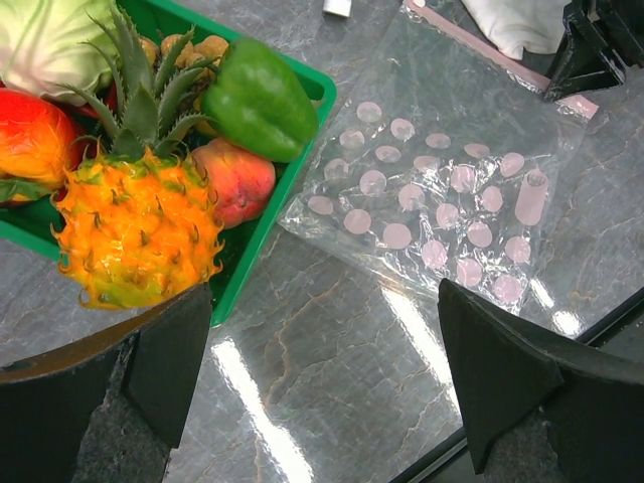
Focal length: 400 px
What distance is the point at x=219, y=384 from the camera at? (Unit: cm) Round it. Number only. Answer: 36
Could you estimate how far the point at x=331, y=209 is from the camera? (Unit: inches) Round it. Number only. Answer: 16
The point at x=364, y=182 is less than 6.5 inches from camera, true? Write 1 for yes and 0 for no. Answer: 0
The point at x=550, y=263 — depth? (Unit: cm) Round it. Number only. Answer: 43
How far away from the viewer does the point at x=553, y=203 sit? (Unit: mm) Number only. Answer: 439
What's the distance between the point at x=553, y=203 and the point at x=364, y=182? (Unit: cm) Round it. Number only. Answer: 22
